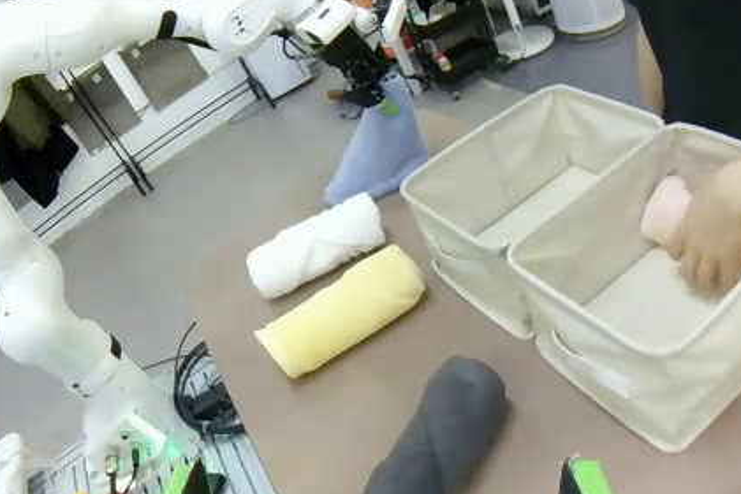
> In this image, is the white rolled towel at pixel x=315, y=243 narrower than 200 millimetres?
yes
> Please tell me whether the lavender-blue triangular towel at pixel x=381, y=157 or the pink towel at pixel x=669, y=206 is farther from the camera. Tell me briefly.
The lavender-blue triangular towel sits farther back.
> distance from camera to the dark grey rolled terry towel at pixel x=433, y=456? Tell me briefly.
Its depth is about 576 millimetres.
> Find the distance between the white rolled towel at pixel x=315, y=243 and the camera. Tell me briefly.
Looks like 931 millimetres.
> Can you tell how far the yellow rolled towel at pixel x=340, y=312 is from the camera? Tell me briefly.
Maybe 793 millimetres.
